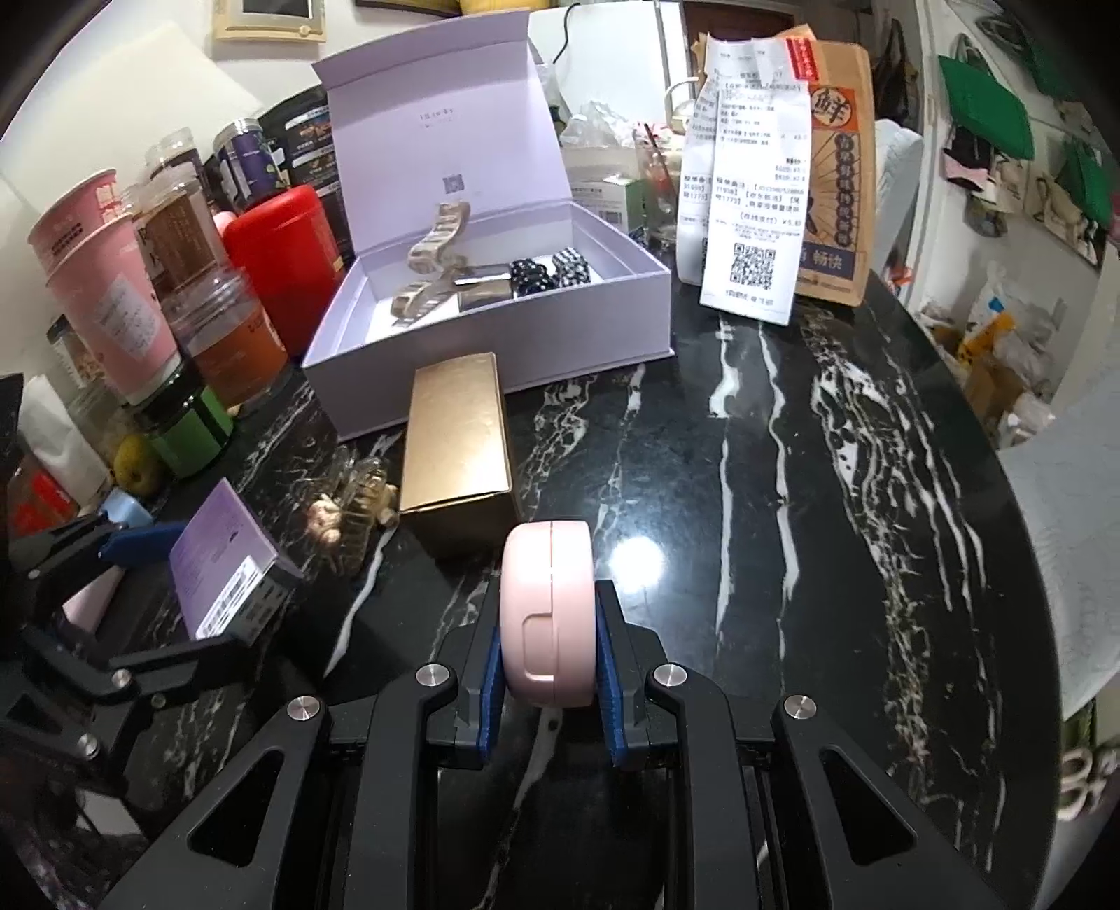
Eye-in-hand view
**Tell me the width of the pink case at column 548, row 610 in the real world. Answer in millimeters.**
21 millimeters, roughly.

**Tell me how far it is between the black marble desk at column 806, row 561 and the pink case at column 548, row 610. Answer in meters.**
Estimated: 0.131 meters.

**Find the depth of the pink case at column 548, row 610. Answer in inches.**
It's 3.4 inches away.

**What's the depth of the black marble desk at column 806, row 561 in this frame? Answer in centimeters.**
It's 15.9 centimeters away.

